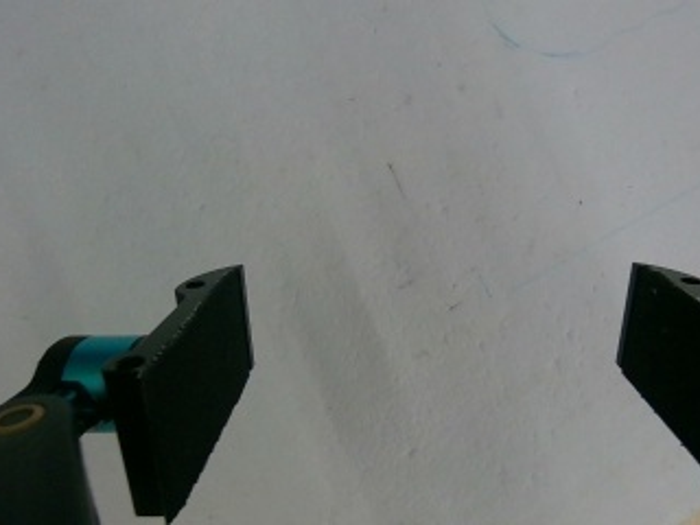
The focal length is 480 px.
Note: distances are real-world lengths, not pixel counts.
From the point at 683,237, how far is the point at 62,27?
25.4 centimetres

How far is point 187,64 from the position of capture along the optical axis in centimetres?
17.7

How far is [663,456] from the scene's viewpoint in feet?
0.62

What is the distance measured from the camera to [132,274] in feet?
0.57

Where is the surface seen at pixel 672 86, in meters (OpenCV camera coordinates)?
(0.138, -0.075, 0.192)

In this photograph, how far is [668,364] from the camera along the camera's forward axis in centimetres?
8.4

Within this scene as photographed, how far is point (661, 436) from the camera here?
190mm

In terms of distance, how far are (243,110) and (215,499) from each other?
14.3 cm

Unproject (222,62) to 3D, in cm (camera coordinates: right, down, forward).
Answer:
(-4.7, -7.4, 17.8)

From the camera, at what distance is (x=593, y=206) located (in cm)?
18.9

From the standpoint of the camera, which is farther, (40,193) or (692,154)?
(692,154)

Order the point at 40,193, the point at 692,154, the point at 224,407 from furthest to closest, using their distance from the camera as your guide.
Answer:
the point at 692,154, the point at 40,193, the point at 224,407

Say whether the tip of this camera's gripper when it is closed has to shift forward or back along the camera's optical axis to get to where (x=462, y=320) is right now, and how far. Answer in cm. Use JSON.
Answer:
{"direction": "forward", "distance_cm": 7.3}

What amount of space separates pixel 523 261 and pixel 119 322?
0.503 feet

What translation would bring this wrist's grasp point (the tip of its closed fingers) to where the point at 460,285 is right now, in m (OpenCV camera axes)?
(0.026, 0.003, 0.073)

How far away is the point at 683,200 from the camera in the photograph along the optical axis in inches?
7.57

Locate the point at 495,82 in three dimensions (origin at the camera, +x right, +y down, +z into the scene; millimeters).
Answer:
(58, -72, 186)

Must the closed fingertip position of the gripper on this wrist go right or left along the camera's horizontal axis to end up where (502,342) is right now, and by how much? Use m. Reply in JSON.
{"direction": "right", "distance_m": 0.043}

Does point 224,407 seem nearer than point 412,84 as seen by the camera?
Yes

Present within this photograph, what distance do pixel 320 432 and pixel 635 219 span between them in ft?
0.51

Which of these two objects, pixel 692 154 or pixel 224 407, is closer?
pixel 224 407

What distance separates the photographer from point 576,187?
0.618 feet

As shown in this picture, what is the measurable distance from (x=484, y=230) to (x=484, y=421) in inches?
2.96

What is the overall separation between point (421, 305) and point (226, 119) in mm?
100

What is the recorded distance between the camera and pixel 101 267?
17.4cm

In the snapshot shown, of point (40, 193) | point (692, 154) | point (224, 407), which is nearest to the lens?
point (224, 407)

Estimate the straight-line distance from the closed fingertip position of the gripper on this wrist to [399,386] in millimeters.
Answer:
81
